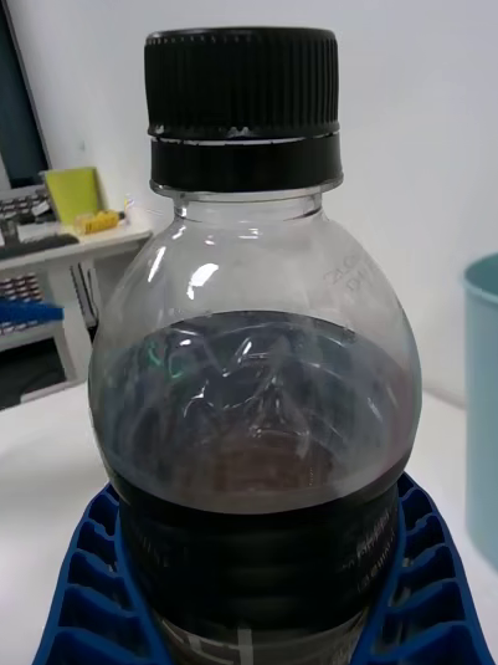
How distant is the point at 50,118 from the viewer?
260.9 cm

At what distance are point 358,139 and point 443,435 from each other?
0.374 m

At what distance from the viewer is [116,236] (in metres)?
1.609

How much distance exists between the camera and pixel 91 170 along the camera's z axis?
203.5cm

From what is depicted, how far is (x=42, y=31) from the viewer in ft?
6.936

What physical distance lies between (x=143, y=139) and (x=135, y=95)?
11.6 centimetres

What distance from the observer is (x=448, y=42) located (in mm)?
459

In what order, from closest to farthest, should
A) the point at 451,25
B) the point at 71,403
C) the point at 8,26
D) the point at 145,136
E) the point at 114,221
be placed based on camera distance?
the point at 451,25 → the point at 71,403 → the point at 145,136 → the point at 114,221 → the point at 8,26

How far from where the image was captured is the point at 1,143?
125.45 inches

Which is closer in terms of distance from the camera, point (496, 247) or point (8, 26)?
point (496, 247)

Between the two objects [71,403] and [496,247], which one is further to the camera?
[71,403]

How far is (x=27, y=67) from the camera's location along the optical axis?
9.007 feet

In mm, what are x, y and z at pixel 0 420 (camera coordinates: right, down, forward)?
(-372, 132, 734)

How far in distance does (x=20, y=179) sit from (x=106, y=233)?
79.49 inches

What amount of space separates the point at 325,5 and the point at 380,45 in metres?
0.110

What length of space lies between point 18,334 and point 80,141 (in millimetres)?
1699

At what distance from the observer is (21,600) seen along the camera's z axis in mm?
412

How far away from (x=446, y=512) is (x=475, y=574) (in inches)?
2.70

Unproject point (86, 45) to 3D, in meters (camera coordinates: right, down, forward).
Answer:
(-0.530, -0.936, 1.583)

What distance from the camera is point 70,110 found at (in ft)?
6.909

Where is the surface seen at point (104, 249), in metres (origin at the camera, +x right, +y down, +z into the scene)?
(-0.463, -0.269, 1.581)

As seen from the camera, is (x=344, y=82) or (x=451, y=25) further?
(x=344, y=82)

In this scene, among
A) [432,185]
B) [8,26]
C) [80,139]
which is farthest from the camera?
[8,26]
